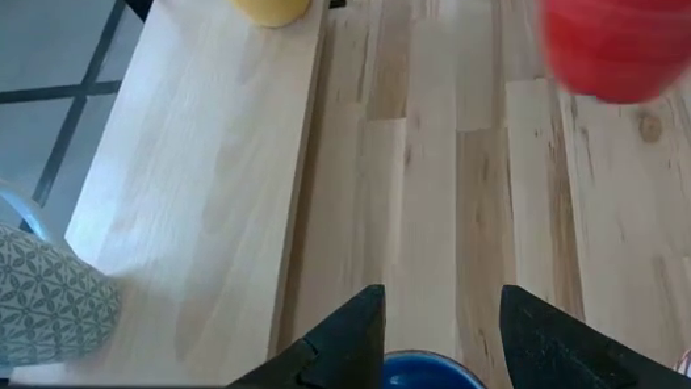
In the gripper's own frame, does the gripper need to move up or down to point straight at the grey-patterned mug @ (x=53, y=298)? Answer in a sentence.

In the gripper frame, pointing straight at the grey-patterned mug @ (x=53, y=298) requires the gripper to move down.

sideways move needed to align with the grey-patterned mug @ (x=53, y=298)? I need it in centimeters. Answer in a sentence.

The left/right displacement of the grey-patterned mug @ (x=53, y=298) relative to the tool tip is 22.3 centimeters to the left.

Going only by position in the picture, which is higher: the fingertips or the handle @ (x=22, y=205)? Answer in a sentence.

In the picture, the handle @ (x=22, y=205) appears higher than the fingertips.

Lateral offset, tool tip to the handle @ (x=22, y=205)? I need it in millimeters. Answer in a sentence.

Lining my fingers up with the handle @ (x=22, y=205) takes a sideways move of 268 millimeters to the left.

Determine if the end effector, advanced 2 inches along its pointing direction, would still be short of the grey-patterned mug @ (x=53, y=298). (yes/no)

yes

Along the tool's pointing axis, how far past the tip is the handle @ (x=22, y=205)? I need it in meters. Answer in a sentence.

Depth-wise, along the approach, the handle @ (x=22, y=205) lies in front of the fingers by 0.171 meters.

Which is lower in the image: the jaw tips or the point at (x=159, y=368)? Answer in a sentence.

In the image, the point at (x=159, y=368) appears lower than the jaw tips.

